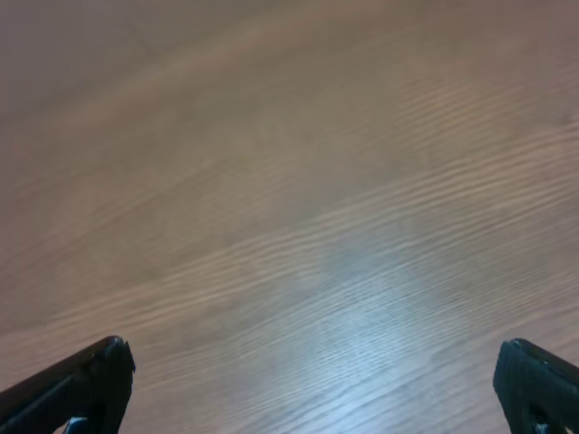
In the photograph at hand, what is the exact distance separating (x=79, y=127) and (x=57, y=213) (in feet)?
0.494

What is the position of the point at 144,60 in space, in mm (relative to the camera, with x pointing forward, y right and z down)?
(615, -223, -242)

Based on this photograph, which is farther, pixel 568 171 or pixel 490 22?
pixel 490 22

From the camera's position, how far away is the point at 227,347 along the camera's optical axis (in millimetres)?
360

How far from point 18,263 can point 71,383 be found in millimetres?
498

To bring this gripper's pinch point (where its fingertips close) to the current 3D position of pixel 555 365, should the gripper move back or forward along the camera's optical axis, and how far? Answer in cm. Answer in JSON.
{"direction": "back", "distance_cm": 2.3}

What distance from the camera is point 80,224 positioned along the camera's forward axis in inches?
19.22

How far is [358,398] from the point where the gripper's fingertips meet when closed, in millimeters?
245

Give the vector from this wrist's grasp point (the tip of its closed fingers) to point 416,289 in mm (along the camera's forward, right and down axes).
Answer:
(241, 106, 29)

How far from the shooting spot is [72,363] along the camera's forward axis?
7.8 cm

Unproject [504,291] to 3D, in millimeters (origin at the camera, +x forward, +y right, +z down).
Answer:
(315, 180, 62)

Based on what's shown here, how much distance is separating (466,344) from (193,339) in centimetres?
24.2

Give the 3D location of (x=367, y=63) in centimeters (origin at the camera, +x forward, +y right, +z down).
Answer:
(49.0, 10.0, -19.6)

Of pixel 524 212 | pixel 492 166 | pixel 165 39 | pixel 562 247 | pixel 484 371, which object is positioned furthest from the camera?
pixel 165 39

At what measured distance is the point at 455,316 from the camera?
0.317m

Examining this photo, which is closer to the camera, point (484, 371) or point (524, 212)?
point (484, 371)

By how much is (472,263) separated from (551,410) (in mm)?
284

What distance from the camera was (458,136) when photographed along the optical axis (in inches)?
15.78

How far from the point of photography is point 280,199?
42.4 centimetres

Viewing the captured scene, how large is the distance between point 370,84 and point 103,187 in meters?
0.360

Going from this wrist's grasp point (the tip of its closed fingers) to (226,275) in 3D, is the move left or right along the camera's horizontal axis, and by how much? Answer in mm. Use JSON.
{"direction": "left", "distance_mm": 68}

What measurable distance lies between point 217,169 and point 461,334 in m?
0.315

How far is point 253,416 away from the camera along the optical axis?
32.4cm

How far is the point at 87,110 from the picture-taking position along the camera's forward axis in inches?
23.71

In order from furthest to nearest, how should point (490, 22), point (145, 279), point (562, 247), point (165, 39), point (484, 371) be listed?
1. point (165, 39)
2. point (490, 22)
3. point (145, 279)
4. point (562, 247)
5. point (484, 371)

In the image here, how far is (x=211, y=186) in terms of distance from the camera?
460 mm

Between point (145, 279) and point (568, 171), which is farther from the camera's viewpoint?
point (145, 279)
